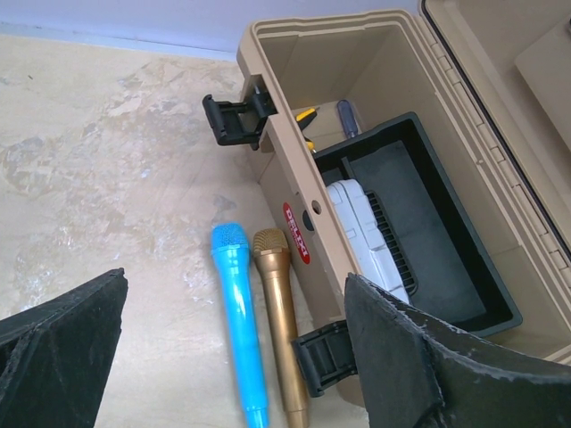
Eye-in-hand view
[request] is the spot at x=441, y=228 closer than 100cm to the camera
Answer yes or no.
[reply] Yes.
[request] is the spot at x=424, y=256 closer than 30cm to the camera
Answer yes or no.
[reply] No.
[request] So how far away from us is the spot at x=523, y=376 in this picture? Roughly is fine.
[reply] 6cm.
